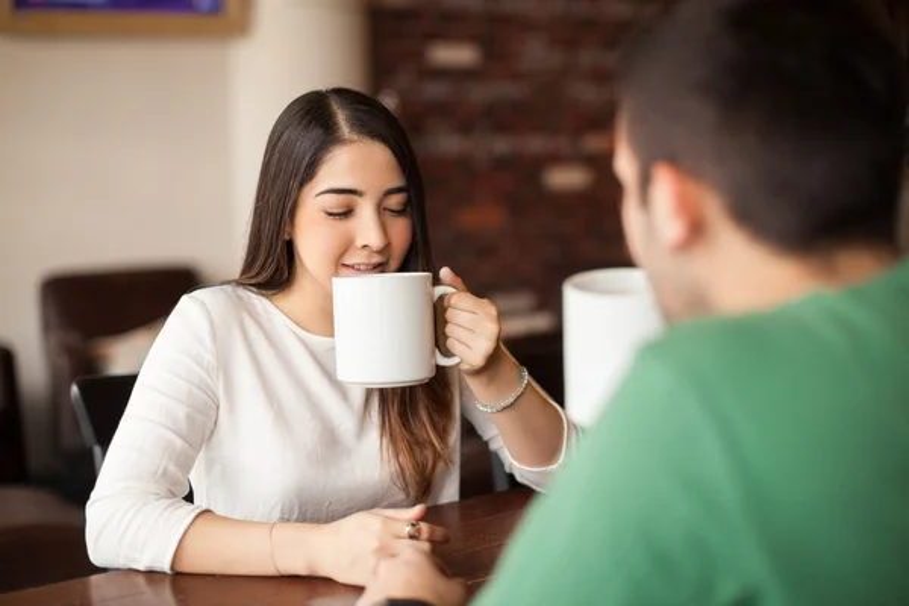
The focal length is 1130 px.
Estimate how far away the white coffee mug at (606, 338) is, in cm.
125.8
